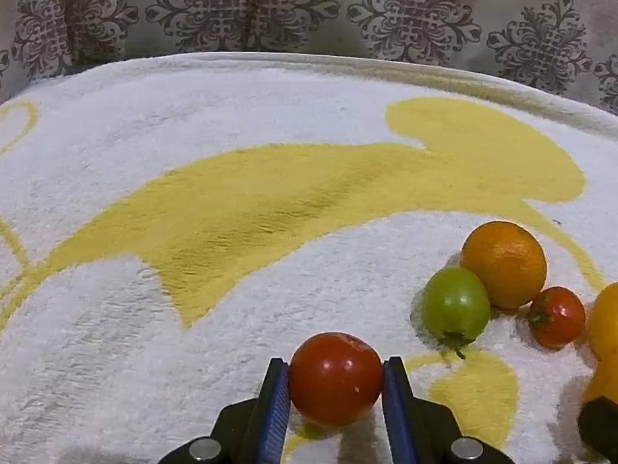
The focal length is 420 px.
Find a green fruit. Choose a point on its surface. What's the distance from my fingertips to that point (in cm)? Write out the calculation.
Where the fingertips would meet: at (334, 372), depth ≈ 13.1 cm
Green fruit: at (454, 298), depth ≈ 15.3 cm
Ahead = object depth - fingertip depth = 15.3 - 13.1 = 2.2 cm
Right of the fingertips ≈ 4.5 cm
Down from the fingertips ≈ -2.2 cm
Straight-line distance = sqrt(ahead^2 + right^2 + down^2) = sqrt(2.2^2 + 4.5^2 + (-2.2)^2) = 5.5 cm
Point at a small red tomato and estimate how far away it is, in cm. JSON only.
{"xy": [334, 377], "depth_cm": 11.3}
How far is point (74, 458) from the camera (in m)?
0.106
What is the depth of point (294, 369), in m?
0.118
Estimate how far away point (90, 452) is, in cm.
10.9
